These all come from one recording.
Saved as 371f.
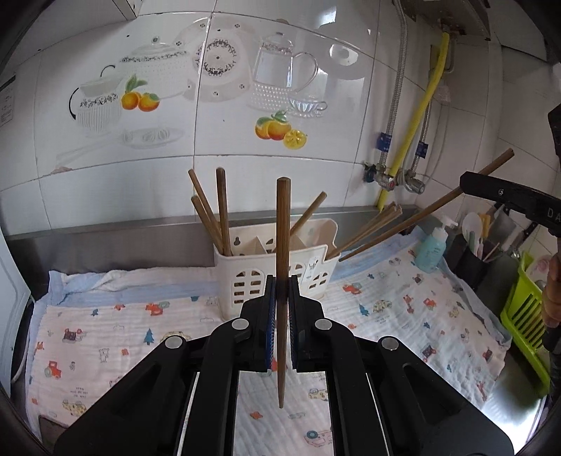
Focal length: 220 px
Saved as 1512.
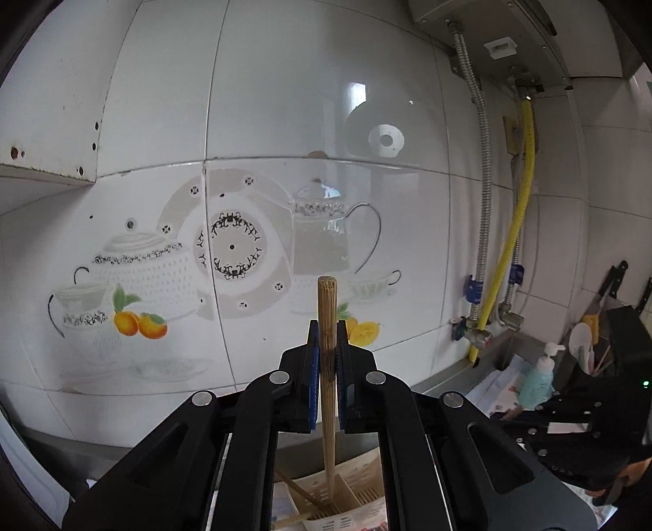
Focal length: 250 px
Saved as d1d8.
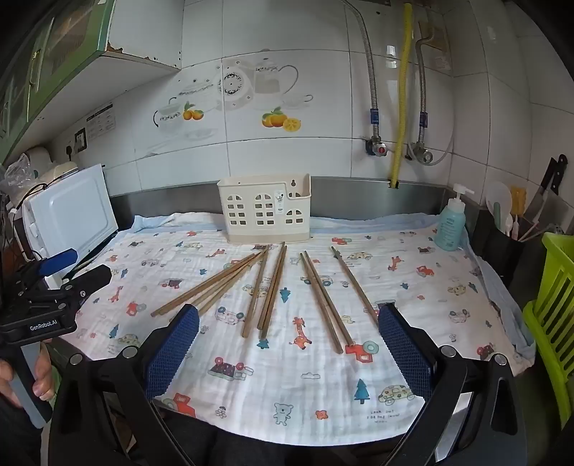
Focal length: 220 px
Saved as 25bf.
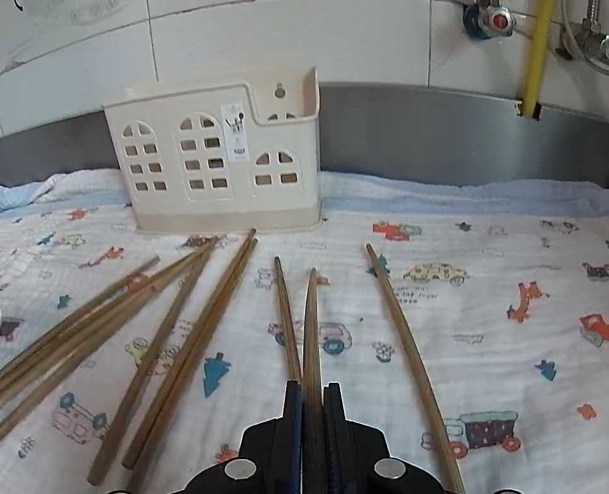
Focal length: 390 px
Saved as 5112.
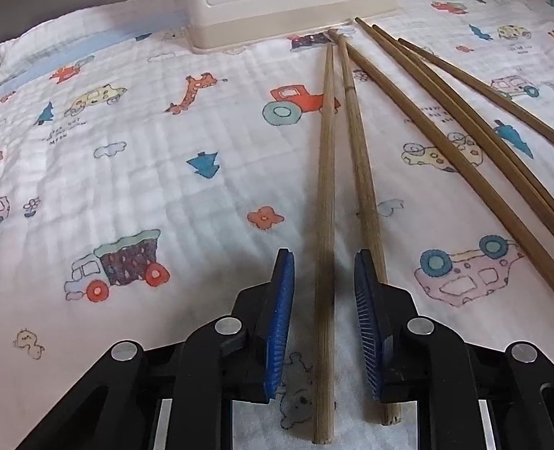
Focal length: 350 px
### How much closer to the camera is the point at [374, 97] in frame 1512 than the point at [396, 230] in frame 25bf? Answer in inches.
3.7 inches

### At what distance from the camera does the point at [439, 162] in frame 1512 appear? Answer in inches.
12.7 inches

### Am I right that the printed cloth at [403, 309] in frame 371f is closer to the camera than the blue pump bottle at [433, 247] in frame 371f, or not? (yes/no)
Yes

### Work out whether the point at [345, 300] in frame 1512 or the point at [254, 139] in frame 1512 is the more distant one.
The point at [345, 300] in frame 1512

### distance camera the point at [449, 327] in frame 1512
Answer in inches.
15.9 inches

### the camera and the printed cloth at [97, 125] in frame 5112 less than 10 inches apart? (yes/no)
Yes

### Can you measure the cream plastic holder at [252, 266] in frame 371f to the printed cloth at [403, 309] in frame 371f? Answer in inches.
13.1 inches

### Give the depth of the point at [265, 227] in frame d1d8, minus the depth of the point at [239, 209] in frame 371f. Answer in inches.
3.0 inches

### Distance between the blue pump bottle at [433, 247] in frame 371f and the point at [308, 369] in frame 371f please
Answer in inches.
22.0 inches

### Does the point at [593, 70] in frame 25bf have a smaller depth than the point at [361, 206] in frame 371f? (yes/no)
Yes

